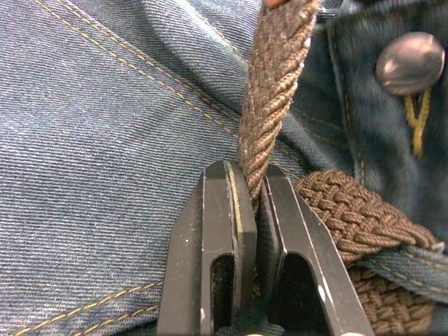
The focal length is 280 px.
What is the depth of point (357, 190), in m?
0.081
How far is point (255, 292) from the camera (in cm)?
7.0
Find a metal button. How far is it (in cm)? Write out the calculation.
Location: (409, 66)
Opposite edges: (397, 38), (424, 88)
Span in the image = sqrt((424 - 397)^2 + (88 - 38)^2) = 57 px
Actual span: about 1.8 cm
Depth = focal length * actual span / span in the image = 280 * 1.8 / 57 = 8.8 cm
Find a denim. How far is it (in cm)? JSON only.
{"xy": [122, 92], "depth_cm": 10.3}
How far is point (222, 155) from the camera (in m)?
0.105
